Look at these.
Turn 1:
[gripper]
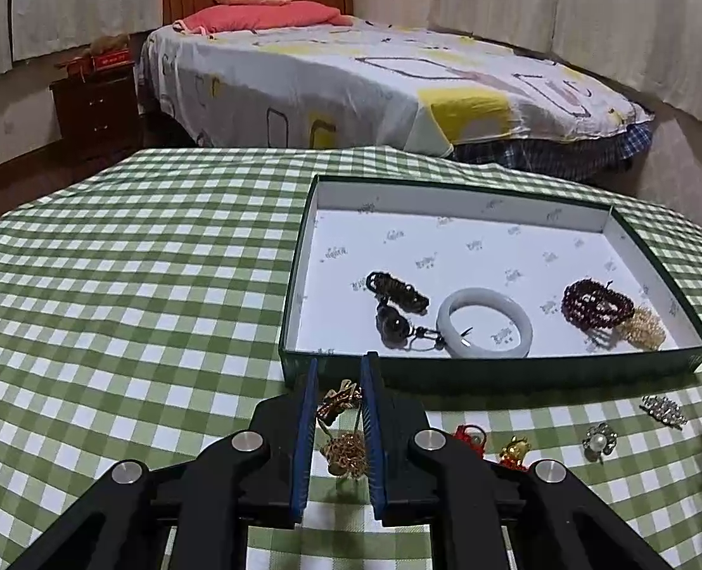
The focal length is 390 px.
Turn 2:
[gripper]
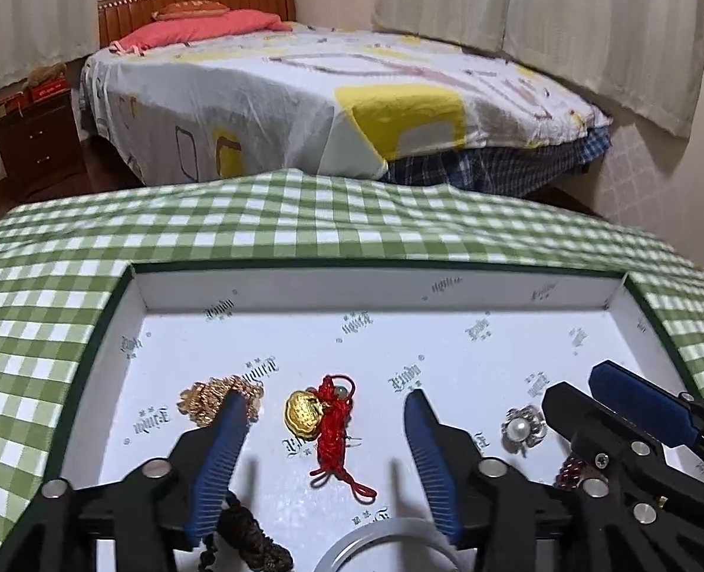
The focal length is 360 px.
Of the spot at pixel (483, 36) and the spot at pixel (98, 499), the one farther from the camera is the spot at pixel (483, 36).
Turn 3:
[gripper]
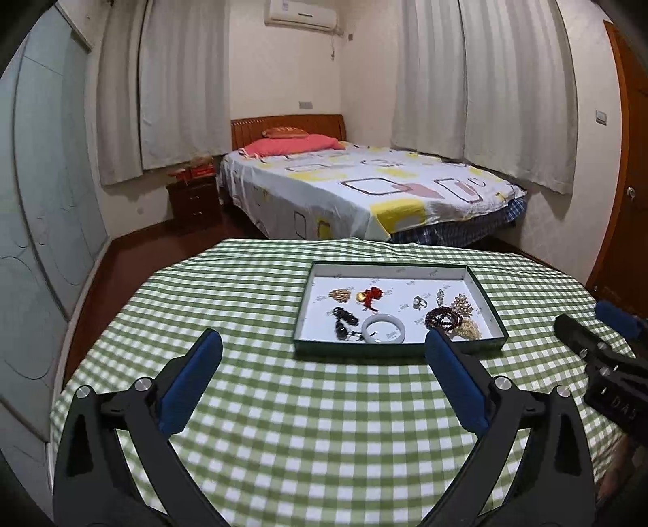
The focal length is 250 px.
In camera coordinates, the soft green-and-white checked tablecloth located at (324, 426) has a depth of 246 millimetres.
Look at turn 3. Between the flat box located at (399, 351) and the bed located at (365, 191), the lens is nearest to the flat box.
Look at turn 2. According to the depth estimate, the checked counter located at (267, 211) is 284 millimetres from the camera.
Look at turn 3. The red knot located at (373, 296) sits 448 millimetres from the camera.
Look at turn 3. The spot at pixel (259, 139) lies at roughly 2293 millimetres from the camera.
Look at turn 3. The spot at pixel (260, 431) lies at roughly 237 millimetres from the camera.
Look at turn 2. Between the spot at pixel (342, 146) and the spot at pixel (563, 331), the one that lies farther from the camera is the spot at pixel (342, 146).
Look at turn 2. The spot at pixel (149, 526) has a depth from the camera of 51 millimetres.
